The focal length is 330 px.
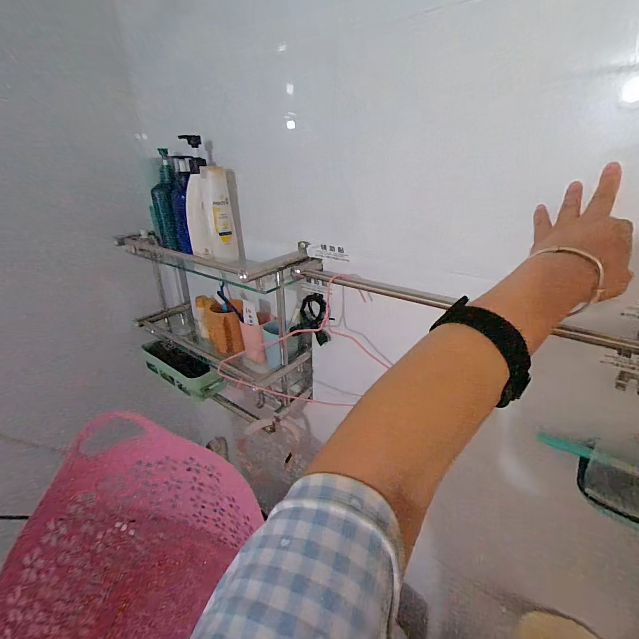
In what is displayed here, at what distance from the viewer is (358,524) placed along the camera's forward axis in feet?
0.531

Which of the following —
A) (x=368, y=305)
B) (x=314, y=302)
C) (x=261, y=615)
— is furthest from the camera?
(x=314, y=302)

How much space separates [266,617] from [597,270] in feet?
1.020

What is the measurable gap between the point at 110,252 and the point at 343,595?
75.9cm

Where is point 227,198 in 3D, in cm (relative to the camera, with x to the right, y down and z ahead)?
(-18.2, -23.8, 65.6)

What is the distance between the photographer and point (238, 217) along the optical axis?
70.2cm

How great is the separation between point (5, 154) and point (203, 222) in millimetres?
296

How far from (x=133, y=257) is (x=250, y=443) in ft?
1.664

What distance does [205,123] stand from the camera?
26.72 inches

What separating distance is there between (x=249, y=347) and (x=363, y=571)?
2.078 ft

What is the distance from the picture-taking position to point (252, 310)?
2.287 feet

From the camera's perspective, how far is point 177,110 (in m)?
0.669

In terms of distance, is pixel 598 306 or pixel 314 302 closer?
pixel 598 306

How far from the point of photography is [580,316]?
38.8 centimetres

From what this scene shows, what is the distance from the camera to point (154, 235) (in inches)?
31.64

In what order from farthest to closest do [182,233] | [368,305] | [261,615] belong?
[182,233] → [368,305] → [261,615]

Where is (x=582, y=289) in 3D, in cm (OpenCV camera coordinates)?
(20.1, -2.3, 25.4)

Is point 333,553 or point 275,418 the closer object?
point 333,553

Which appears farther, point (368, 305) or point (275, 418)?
point (275, 418)

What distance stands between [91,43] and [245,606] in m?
0.915

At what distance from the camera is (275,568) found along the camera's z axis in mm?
154

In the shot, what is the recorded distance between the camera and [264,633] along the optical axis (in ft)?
0.448

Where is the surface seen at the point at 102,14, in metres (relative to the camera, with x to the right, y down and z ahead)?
(-0.424, -0.596, 0.650)
